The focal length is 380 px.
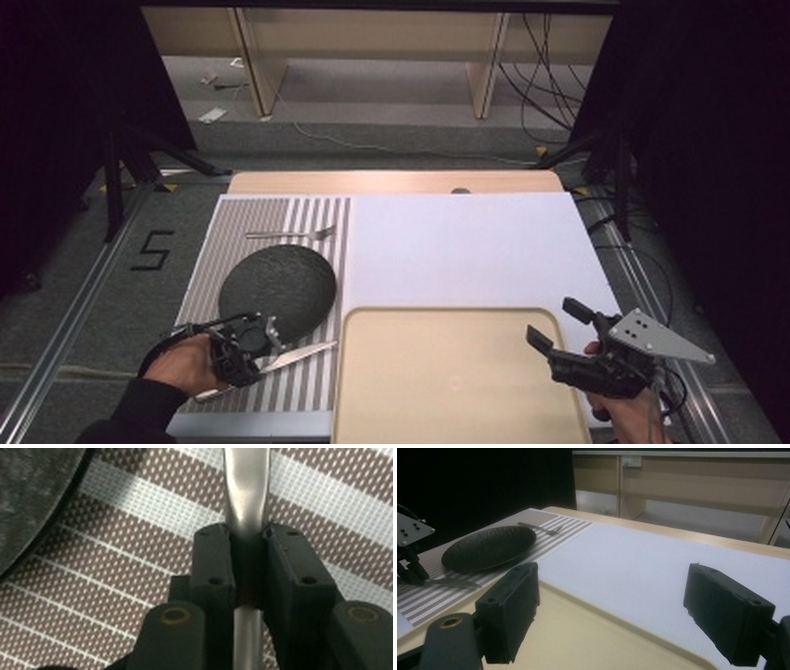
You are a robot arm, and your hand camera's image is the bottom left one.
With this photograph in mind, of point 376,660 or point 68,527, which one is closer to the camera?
point 376,660

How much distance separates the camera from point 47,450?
106mm

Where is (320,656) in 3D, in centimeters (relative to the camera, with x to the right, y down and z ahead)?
(2.5, 2.0, 7.8)

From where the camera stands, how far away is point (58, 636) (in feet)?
0.46

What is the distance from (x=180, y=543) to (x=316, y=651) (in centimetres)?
6.0

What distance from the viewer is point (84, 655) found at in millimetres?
141

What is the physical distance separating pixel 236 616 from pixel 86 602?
2.31 inches

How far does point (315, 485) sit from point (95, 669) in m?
0.10

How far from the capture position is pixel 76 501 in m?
0.12

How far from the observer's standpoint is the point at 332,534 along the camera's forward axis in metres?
0.12

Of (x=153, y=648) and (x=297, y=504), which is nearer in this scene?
(x=153, y=648)

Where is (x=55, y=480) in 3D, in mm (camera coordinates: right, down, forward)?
(-40, -22, 107)

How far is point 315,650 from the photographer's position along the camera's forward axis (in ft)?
0.25

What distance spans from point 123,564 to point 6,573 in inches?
1.36

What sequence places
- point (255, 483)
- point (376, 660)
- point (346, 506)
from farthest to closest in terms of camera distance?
point (346, 506)
point (255, 483)
point (376, 660)

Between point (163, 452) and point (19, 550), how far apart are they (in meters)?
0.05

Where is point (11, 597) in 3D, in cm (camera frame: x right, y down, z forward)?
(-6.4, 1.3, 13.5)

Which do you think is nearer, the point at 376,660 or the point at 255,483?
the point at 376,660

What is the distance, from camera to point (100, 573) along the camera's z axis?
13.0cm

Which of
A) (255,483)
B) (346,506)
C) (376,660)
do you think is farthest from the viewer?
(346,506)

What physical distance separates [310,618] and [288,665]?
0.44 inches

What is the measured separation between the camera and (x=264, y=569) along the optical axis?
0.321 feet

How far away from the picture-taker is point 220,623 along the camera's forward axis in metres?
0.07
